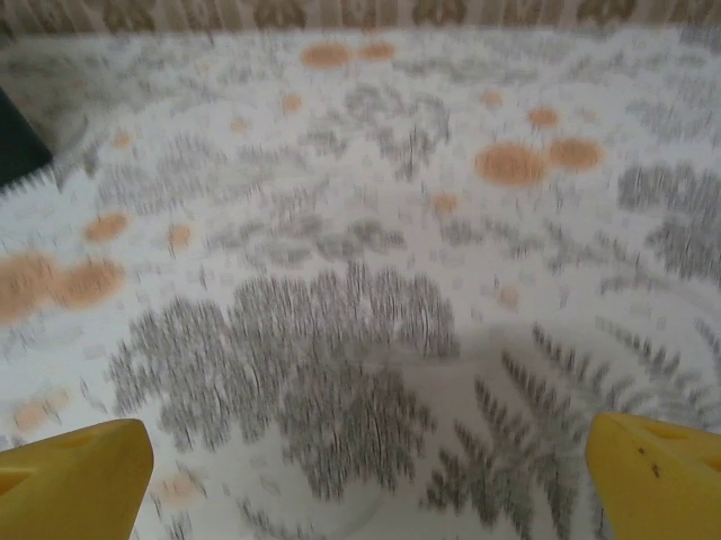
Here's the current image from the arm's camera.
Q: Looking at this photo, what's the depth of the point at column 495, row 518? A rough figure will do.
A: 15 cm.
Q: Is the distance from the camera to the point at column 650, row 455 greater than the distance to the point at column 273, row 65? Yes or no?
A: No.
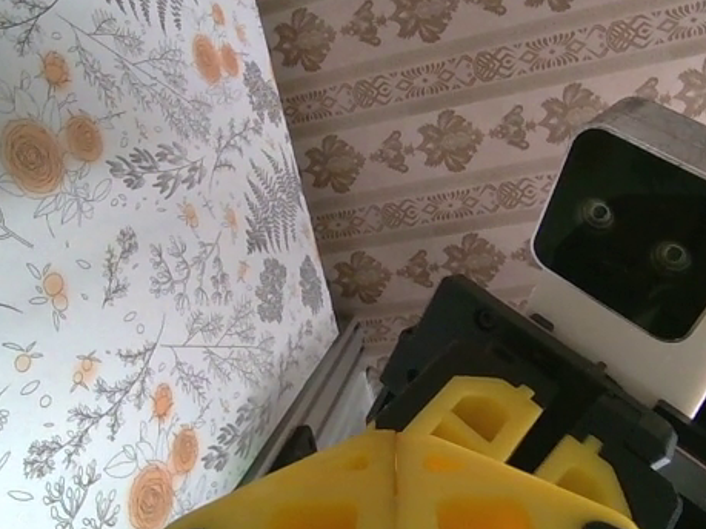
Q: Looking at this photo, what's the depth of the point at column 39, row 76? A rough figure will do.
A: 32 cm.
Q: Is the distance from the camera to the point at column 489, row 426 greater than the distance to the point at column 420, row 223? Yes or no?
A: No.
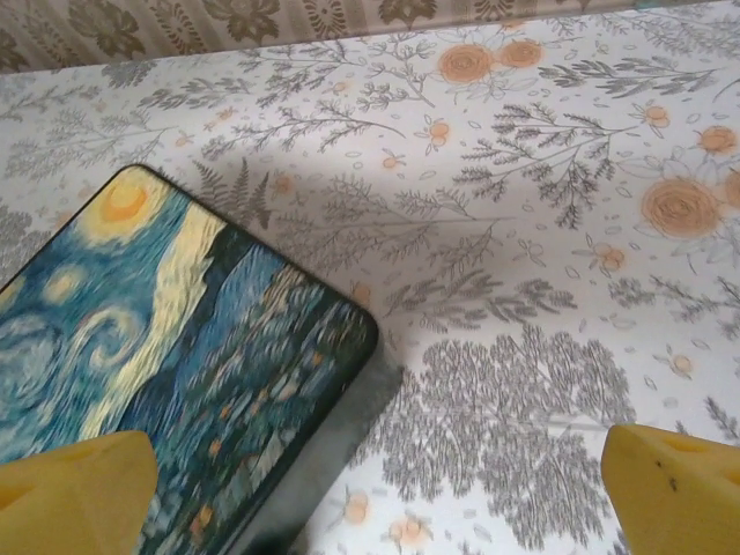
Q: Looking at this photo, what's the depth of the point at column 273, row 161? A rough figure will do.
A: 34 cm.
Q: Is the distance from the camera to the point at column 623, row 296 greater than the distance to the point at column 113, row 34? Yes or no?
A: No.
